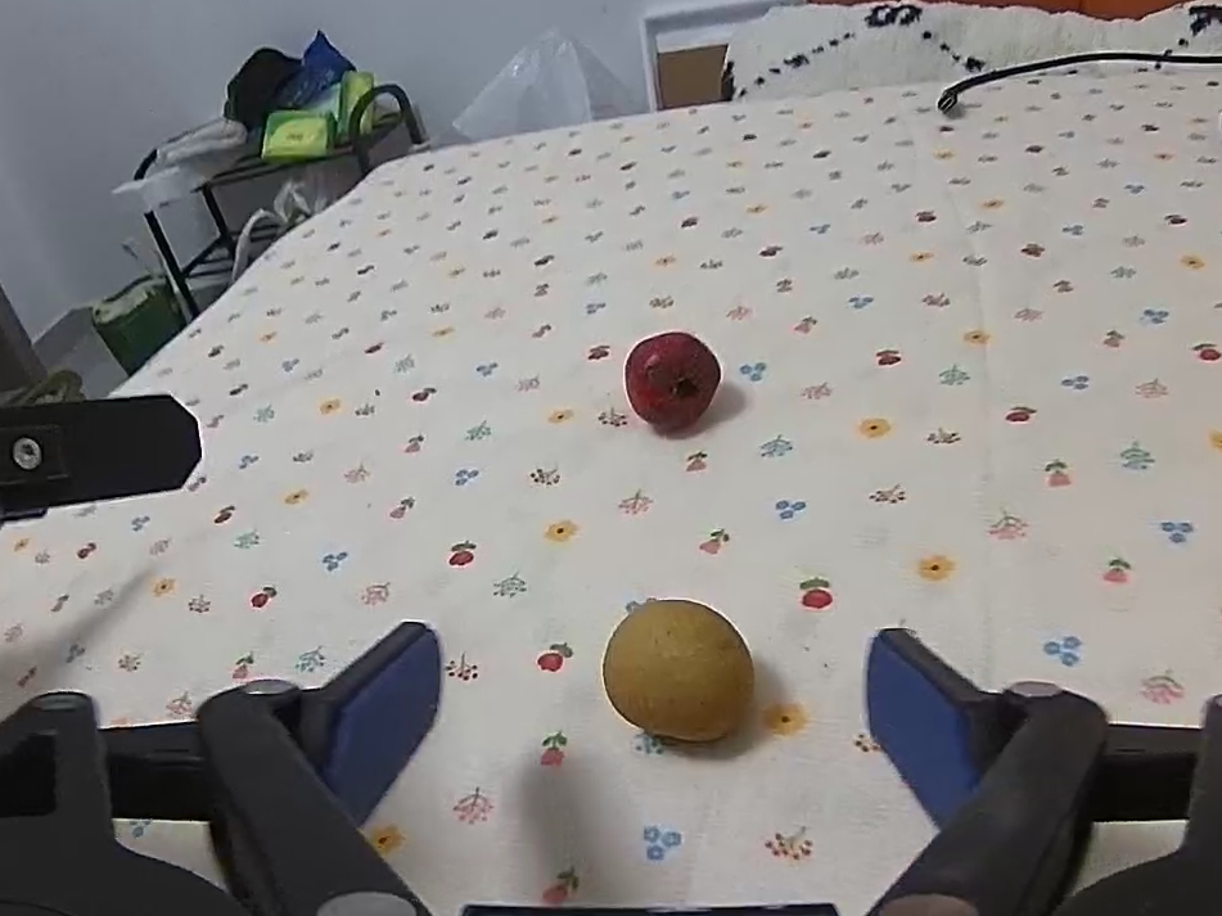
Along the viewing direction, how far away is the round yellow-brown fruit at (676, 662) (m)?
About 0.166 meters from the camera.
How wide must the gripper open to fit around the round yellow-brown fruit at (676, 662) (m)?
About 0.028 meters, judging by the image.
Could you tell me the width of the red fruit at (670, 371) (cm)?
It measures about 2.4 centimeters.
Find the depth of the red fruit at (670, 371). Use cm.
Estimated at 24.6 centimeters.
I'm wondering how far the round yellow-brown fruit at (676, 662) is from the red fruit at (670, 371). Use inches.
Roughly 3.8 inches.
